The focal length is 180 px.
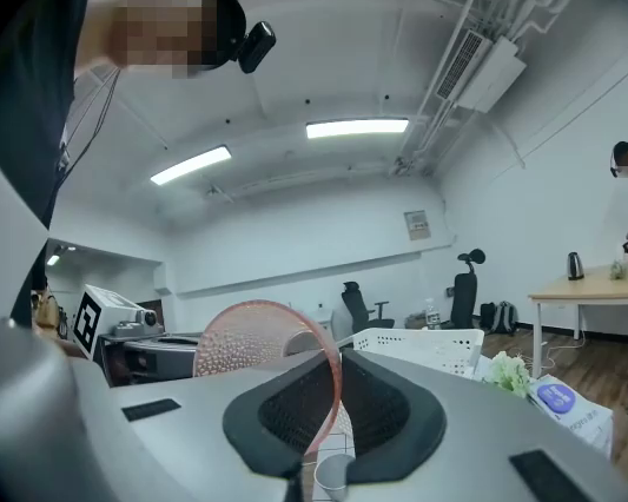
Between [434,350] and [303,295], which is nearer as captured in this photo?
[434,350]

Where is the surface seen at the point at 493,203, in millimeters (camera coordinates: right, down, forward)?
(2493, -743, 1766)

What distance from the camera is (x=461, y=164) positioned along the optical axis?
2246 mm

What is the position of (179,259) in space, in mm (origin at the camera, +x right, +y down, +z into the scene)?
(-2828, 143, 3371)

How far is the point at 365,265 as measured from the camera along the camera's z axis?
299.9cm

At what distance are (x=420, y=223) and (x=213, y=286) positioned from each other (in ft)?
13.344

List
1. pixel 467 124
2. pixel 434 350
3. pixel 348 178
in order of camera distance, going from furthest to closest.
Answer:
1. pixel 348 178
2. pixel 467 124
3. pixel 434 350

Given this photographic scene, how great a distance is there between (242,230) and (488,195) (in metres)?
4.133

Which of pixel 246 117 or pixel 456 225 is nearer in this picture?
pixel 246 117

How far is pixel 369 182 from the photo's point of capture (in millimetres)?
3211

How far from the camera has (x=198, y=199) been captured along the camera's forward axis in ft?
10.558

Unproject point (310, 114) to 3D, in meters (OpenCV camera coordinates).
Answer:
(-0.093, -1.819, 2.107)

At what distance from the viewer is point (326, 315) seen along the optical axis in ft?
7.867

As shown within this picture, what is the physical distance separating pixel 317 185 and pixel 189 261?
2961mm

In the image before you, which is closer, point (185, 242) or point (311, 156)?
point (311, 156)

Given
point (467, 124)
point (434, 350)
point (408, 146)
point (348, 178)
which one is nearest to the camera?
point (434, 350)

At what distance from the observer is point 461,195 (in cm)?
240.4

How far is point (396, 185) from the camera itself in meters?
3.149

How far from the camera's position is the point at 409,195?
10.129ft

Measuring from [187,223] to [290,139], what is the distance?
2.727 m

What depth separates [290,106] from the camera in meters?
2.020

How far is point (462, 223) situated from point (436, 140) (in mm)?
1597

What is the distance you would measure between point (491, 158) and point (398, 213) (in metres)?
1.777
